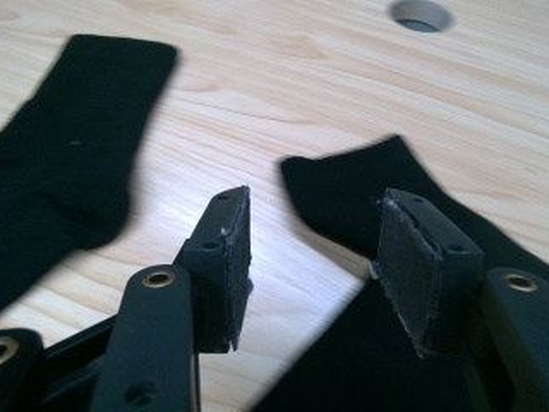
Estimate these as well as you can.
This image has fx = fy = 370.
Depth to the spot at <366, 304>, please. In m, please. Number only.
0.152
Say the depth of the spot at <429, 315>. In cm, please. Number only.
7.2
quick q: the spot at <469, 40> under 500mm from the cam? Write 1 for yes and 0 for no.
1
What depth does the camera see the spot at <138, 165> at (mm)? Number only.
194
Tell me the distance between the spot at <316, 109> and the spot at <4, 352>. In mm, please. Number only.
194
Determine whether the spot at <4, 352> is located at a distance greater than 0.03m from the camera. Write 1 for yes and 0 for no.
1
